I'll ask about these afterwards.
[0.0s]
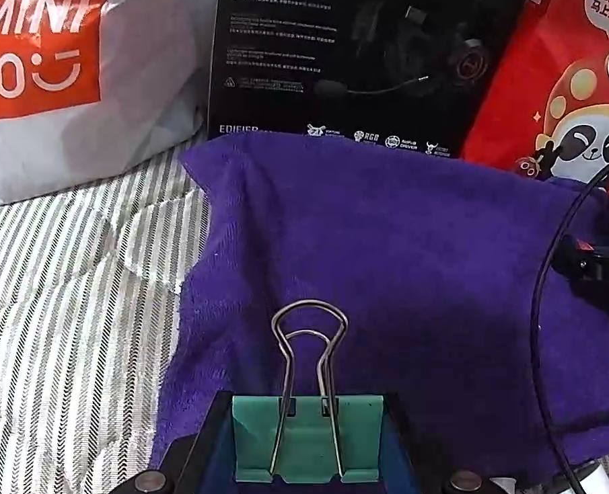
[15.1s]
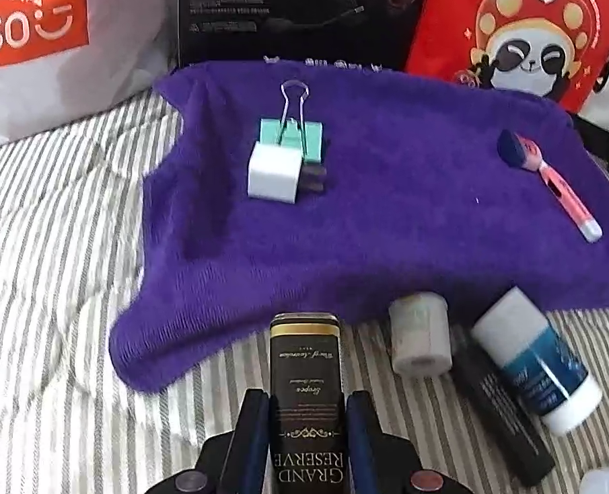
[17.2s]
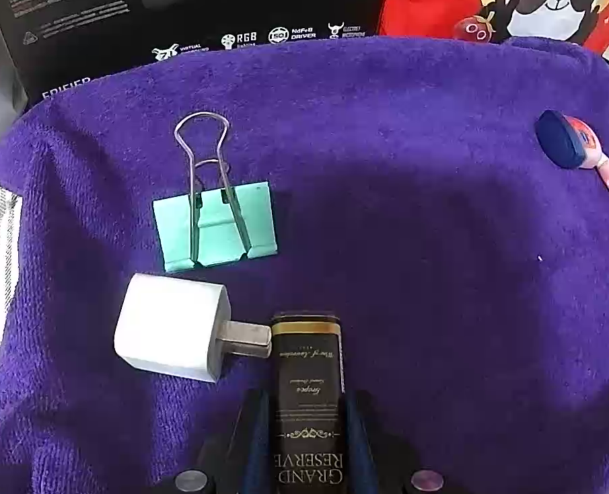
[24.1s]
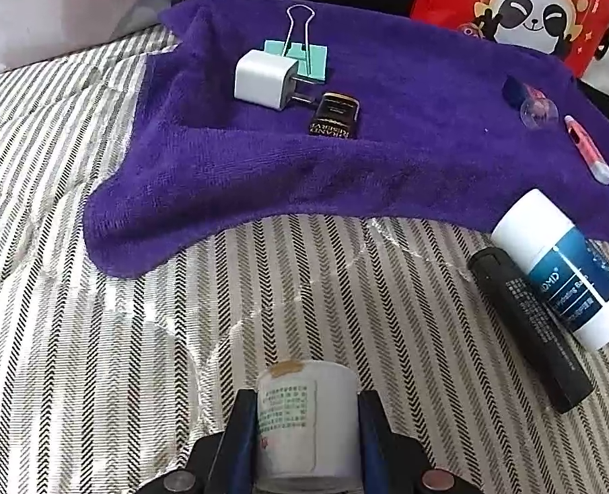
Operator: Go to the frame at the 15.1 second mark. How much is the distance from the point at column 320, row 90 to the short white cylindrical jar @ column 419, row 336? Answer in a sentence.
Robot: distance from the point at column 320, row 90 to the short white cylindrical jar @ column 419, row 336 is roughly 21.8 cm
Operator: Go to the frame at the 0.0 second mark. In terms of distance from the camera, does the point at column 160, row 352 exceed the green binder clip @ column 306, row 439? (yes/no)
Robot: Yes
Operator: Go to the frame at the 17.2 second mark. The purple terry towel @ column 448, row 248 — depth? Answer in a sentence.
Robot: The distance between the camera and the purple terry towel @ column 448, row 248 comes out to 16.1 cm.
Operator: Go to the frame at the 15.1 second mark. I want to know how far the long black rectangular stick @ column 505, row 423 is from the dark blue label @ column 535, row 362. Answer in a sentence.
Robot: Measured point to point, the long black rectangular stick @ column 505, row 423 and the dark blue label @ column 535, row 362 are 3.3 cm apart.
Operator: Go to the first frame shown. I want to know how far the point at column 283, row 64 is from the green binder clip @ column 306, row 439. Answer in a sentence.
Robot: The direct distance between the point at column 283, row 64 and the green binder clip @ column 306, row 439 works out to 24.1 cm.
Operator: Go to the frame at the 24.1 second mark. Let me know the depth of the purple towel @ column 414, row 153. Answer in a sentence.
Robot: The purple towel @ column 414, row 153 sits 16.5 cm from the camera.
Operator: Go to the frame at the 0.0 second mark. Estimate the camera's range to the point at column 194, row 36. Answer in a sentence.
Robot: Looking through the camera, the point at column 194, row 36 is about 24.4 cm away.
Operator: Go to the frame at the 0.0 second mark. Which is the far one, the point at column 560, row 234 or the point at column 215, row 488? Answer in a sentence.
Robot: As for the point at column 560, row 234 and the point at column 215, row 488, the farther away is the point at column 560, row 234.
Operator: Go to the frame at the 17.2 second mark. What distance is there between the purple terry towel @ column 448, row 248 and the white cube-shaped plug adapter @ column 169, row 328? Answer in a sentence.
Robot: As the crow flies, the purple terry towel @ column 448, row 248 to the white cube-shaped plug adapter @ column 169, row 328 is 11.2 cm.
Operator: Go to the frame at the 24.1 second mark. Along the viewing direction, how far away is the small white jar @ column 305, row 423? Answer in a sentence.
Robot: The distance from the camera to the small white jar @ column 305, row 423 is 9.3 cm.
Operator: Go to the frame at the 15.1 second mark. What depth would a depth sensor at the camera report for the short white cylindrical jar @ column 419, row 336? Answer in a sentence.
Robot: The distance between the lens and the short white cylindrical jar @ column 419, row 336 is 17.6 cm.
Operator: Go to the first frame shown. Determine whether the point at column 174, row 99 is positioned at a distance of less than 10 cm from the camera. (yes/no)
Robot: No
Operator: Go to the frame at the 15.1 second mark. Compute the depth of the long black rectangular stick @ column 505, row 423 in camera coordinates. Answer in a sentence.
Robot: From where the picture was taken, the long black rectangular stick @ column 505, row 423 is about 16.7 cm away.
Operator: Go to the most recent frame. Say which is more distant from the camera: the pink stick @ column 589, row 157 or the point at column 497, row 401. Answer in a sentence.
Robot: Between the pink stick @ column 589, row 157 and the point at column 497, row 401, the object deeper in the scene is the pink stick @ column 589, row 157.
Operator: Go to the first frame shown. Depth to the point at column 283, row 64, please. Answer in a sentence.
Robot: The distance between the camera and the point at column 283, row 64 comes out to 26.4 cm.
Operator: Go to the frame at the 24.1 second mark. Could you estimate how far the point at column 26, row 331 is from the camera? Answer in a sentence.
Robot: The distance from the camera to the point at column 26, row 331 is 12.5 cm.
